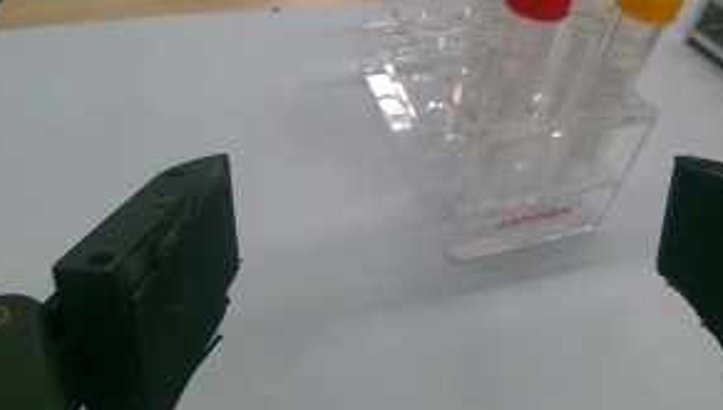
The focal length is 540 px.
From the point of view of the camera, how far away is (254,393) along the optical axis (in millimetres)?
200

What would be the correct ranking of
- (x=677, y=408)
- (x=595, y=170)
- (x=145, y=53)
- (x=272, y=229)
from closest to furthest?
(x=677, y=408), (x=595, y=170), (x=272, y=229), (x=145, y=53)

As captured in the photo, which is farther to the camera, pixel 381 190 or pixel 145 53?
pixel 145 53

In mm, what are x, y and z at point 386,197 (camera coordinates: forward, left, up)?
(269, -13, 4)

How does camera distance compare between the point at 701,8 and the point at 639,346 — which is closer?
the point at 639,346

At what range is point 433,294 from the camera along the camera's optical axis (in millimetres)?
231

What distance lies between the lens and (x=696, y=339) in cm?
22.0

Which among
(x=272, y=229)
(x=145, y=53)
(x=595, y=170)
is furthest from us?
(x=145, y=53)

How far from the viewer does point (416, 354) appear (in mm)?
213

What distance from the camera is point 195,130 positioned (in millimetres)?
296

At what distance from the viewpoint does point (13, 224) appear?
249 millimetres

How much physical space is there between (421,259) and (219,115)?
0.144 metres

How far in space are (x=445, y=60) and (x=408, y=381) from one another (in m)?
0.132

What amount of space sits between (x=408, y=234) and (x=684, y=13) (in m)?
0.336

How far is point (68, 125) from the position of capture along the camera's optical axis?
0.970ft

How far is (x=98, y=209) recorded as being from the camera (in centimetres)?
25.6

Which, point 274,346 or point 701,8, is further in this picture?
point 701,8

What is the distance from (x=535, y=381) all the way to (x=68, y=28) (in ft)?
1.159

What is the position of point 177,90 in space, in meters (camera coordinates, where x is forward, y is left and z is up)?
(0.320, 0.107, 0.067)

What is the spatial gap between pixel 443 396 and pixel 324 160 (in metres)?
0.135

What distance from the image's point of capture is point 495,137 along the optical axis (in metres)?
0.191

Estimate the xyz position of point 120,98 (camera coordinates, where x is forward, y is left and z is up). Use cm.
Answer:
(31.3, 13.7, 6.1)

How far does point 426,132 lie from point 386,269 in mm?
97
